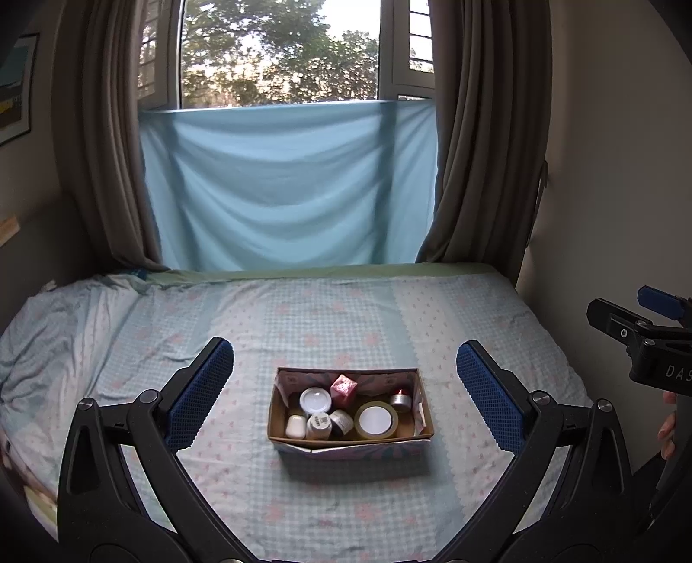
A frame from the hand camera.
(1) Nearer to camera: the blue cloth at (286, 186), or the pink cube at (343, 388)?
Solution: The pink cube is closest.
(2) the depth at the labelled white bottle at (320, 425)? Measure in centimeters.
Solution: Maybe 42.5 centimeters.
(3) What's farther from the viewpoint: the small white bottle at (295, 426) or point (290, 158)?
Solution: Point (290, 158) is deeper.
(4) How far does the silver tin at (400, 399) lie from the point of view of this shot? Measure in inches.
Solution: About 20.9 inches.
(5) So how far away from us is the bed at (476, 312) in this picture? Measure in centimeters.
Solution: 81.3 centimeters or so.
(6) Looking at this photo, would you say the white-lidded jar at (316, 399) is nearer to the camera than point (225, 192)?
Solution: yep
